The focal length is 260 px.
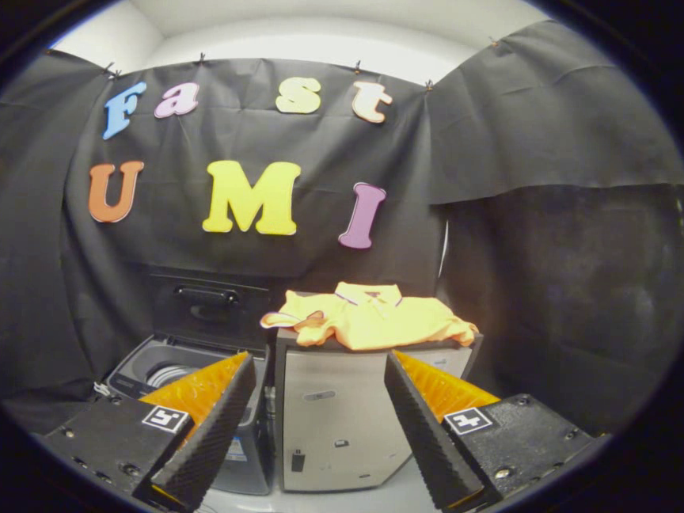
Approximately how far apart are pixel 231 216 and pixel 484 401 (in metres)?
0.968

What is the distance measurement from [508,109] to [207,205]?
3.670ft

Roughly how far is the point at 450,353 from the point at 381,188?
76.5cm

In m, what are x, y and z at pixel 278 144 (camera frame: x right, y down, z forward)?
(-0.242, -0.502, 0.882)

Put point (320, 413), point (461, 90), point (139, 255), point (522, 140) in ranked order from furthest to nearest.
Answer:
point (139, 255)
point (461, 90)
point (522, 140)
point (320, 413)

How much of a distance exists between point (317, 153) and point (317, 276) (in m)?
0.555

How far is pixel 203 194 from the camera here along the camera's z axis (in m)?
0.851

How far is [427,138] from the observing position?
0.972 meters

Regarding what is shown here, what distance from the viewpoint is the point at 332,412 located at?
41.6cm

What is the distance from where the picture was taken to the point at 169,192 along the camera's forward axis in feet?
2.686

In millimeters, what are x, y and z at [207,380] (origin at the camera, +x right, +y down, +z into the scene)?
(-66, 71, 99)

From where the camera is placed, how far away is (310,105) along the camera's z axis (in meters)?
0.884

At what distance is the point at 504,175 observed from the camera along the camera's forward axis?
59.1 centimetres

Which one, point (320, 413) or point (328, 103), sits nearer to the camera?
point (320, 413)

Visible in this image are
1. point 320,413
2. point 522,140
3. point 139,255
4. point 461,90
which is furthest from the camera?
point 139,255

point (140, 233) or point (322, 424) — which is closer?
point (322, 424)

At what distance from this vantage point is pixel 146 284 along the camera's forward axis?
0.838 m

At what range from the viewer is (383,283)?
102.9cm

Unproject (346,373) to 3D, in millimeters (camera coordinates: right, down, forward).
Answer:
(10, 232, 400)

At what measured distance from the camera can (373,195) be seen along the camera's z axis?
38.58 inches

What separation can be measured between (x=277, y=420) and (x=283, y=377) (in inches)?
5.81

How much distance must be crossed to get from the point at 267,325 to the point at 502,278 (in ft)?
2.241

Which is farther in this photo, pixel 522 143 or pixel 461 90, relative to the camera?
pixel 461 90
